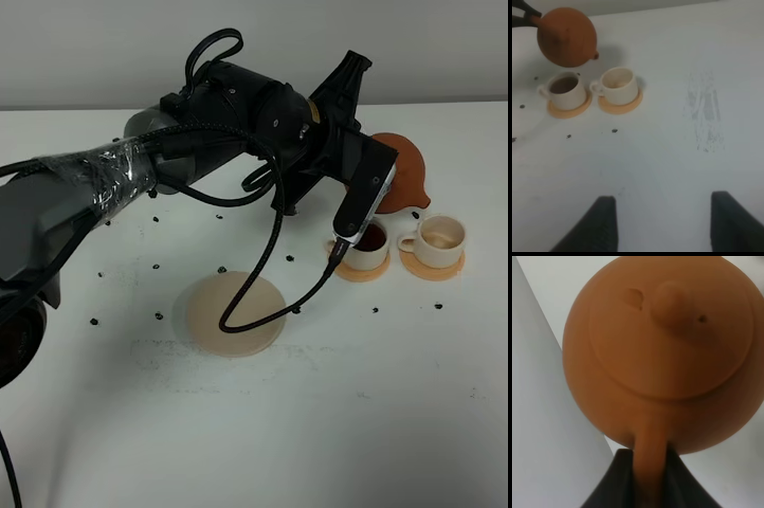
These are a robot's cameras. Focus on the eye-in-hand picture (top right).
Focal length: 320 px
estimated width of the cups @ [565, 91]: 6 centimetres
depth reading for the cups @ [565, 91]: 52 centimetres
